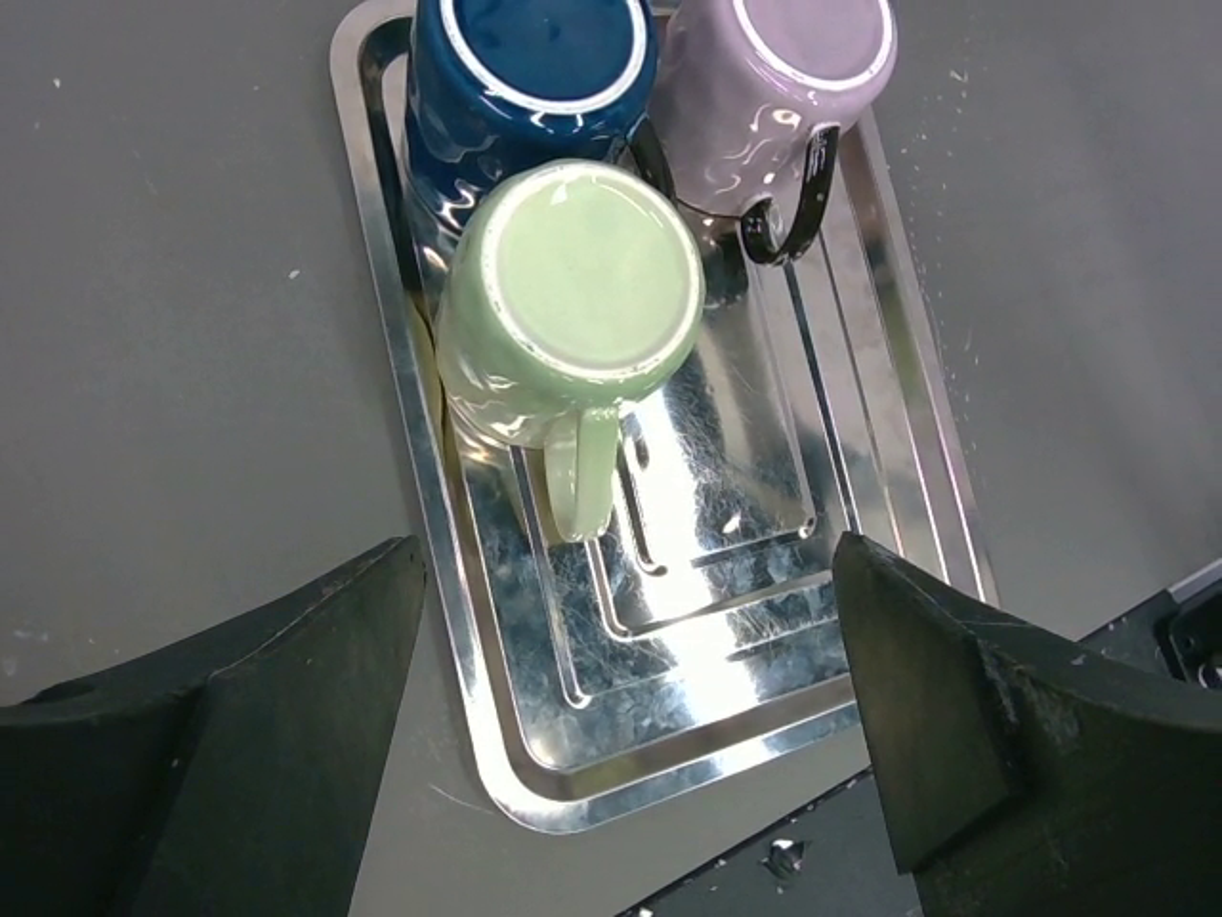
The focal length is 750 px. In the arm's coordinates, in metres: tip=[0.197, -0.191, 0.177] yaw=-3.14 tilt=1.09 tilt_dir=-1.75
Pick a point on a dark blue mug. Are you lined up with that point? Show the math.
Dark blue mug: at (520, 85)
Going straight down, the gripper lands at: (498, 579)
Offset right in the image: about -0.013 m, ignoring height (the point only appears right of the landing spot because of the viewpoint)
Offset up in the image: about 0.155 m
Image right, in the arm's axes = (cos(yaw), sin(yaw)) = (cos(-3.14), sin(-3.14)) = (-1.000, -0.002)
Image up, in the arm's axes = (-sin(yaw), cos(yaw)) = (0.002, -1.000)
Move = offset right * image right + offset up * image up = -0.013 * (-1.000, -0.002) + 0.155 * (0.002, -1.000) = (0.013, -0.155) m
New position = tip + move = (0.197, -0.191) + (0.013, -0.155) = (0.210, -0.346) m
Length of the move = sqrt(0.013^2 + (-0.155)^2) = 0.156 m
Lined up (within 0.02 m)? 0.156 >= 0.02, so no
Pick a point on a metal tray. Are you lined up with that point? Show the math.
Metal tray: at (638, 663)
Going straight down, the gripper lands at: (498, 579)
Offset right in the image: about 0.060 m
Offset up in the image: about -0.034 m
Image right, in the arm's axes = (cos(yaw), sin(yaw)) = (cos(-3.14), sin(-3.14)) = (-1.000, -0.002)
Image up, in the arm's axes = (-sin(yaw), cos(yaw)) = (0.002, -1.000)
Move = offset right * image right + offset up * image up = 0.060 * (-1.000, -0.002) + (-0.034) * (0.002, -1.000) = (-0.060, 0.034) m
New position = tip + move = (0.197, -0.191) + (-0.060, 0.034) = (0.137, -0.157) m
Length of the move = sqrt((-0.060)^2 + 0.034^2) = 0.069 m
Lined up (within 0.02 m)? 0.069 >= 0.02, so no
